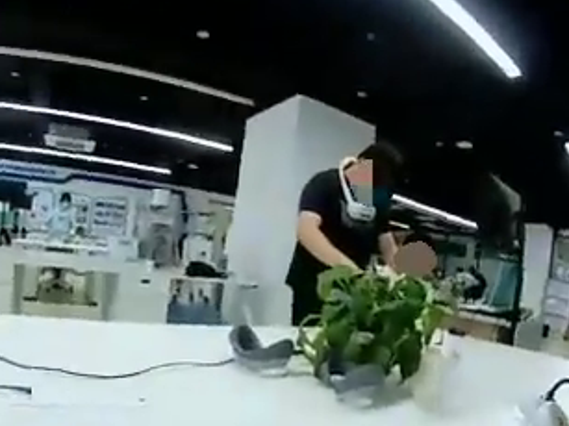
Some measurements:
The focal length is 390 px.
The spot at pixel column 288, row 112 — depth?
3706 millimeters
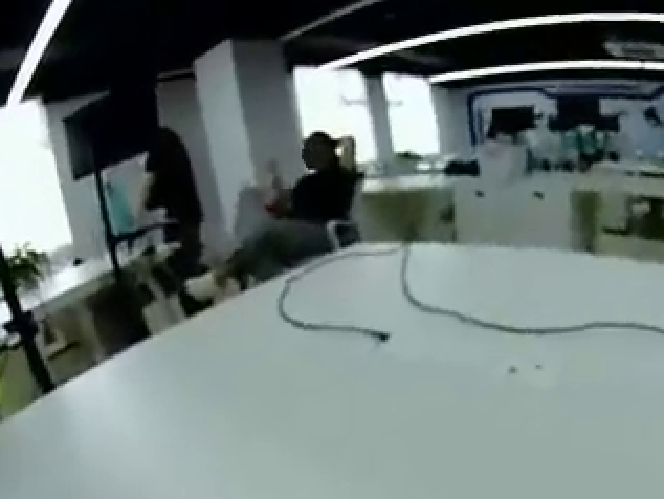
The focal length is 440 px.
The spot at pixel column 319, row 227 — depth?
2430 millimeters
